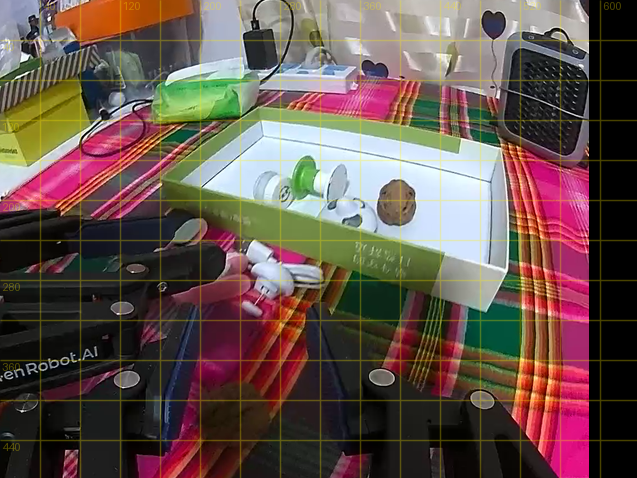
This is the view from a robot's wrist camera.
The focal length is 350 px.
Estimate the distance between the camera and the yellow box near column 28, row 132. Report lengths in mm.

377 mm.

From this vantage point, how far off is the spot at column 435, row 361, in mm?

159 mm.

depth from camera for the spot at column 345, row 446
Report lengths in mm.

68 mm.

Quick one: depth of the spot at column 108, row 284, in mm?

101 mm.

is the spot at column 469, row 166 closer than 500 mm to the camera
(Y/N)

Y.

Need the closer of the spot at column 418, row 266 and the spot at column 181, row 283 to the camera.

The spot at column 181, row 283.

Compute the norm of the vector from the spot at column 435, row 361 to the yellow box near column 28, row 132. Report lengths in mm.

554 mm.

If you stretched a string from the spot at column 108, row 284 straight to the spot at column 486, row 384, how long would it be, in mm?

176 mm.

